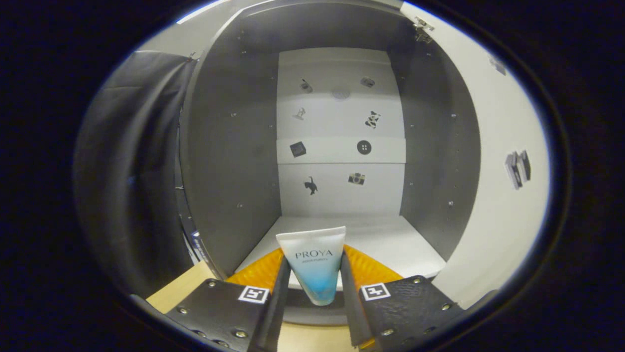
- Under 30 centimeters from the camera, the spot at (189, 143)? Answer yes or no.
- yes
